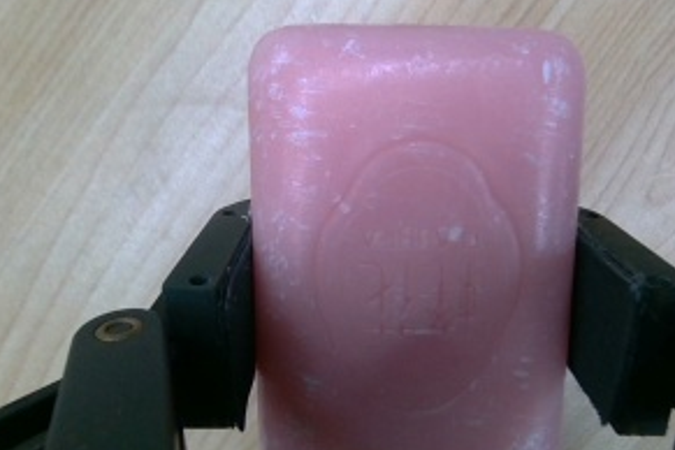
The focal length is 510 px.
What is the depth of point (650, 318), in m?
0.069
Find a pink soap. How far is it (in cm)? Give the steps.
Location: (416, 119)
Edge pixels: (256, 256), (571, 256)
Size in pixels = 571 - 256 = 315 px
True size ≈ 4.9 cm
Depth = focal length × true size / size in pixels = 510 × 4.9 / 315 = 7.9 cm
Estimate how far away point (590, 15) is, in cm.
12.7
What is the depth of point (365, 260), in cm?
7.6
